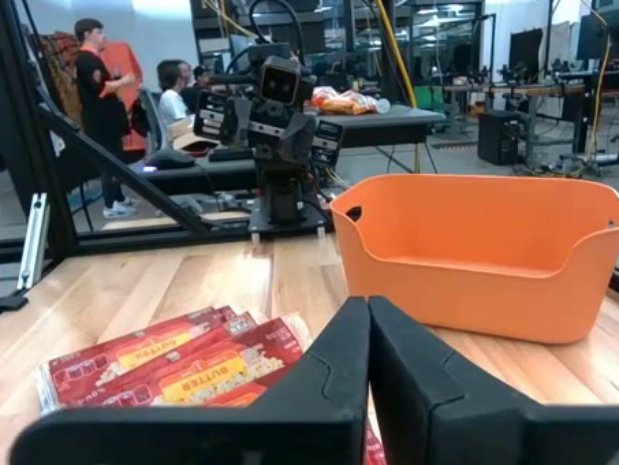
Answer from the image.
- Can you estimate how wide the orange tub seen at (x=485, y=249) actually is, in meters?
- My estimate is 0.24m.
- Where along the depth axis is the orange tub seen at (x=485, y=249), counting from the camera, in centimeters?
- The depth is 55cm.
